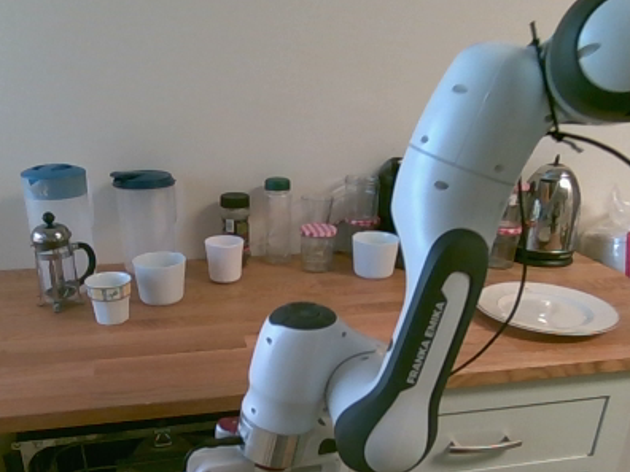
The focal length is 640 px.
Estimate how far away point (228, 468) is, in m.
0.713
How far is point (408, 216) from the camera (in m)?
0.583
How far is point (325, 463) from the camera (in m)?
0.779
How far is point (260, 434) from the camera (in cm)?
70.0
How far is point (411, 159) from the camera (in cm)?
59.0
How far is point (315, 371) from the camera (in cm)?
66.5
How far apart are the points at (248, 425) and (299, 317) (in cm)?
13.8
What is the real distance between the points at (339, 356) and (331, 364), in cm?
1.2
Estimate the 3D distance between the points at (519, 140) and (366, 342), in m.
0.249
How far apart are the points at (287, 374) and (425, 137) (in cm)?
26.5
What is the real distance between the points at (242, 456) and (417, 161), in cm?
36.6
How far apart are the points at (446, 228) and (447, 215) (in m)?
0.012
